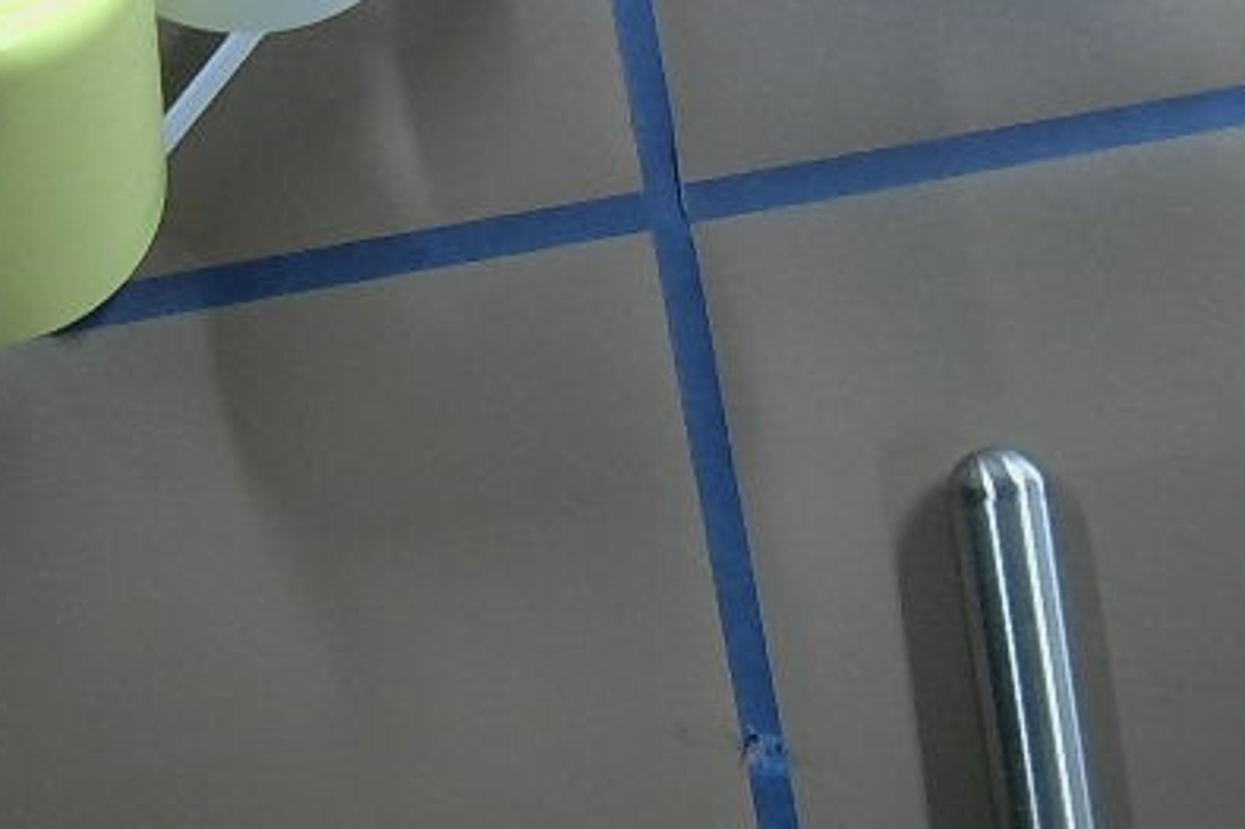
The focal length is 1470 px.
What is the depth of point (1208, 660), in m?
0.358
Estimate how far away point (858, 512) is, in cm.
35.5
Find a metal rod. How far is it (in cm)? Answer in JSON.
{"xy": [1000, 486], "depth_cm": 33.9}
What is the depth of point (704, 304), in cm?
35.4
